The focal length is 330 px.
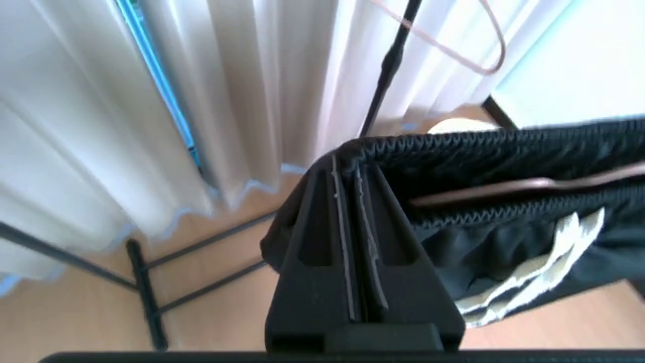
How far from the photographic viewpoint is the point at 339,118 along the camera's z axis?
1169mm

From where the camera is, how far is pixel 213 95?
76.3 cm

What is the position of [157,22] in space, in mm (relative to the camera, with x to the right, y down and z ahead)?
(-272, -267, 541)

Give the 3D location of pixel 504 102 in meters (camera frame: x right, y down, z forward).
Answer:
(0.863, -0.373, 1.520)

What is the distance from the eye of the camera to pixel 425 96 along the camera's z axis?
1254mm

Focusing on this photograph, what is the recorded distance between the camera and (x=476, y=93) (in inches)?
58.43

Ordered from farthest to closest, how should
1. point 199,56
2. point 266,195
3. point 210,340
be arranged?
point 266,195
point 210,340
point 199,56

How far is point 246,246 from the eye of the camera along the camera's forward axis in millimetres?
1223

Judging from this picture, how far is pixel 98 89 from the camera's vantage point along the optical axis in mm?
629

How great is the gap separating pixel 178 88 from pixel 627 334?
5.511 ft

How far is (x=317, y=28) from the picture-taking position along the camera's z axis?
0.744 meters

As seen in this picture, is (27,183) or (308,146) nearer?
(27,183)

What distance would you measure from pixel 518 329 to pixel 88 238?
4.931 feet

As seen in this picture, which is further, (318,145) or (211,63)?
(318,145)

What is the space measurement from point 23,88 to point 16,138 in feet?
0.451

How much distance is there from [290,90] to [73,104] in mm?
507

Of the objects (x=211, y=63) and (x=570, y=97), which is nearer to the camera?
(x=211, y=63)

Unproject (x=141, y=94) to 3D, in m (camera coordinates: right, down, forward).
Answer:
(-0.368, -0.180, 0.667)

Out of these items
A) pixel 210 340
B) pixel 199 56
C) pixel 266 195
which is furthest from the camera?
pixel 266 195

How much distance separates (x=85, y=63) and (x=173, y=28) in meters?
0.172

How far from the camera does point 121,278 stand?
39.58 inches

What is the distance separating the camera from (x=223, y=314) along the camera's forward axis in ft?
3.617

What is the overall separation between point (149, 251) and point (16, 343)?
0.444m
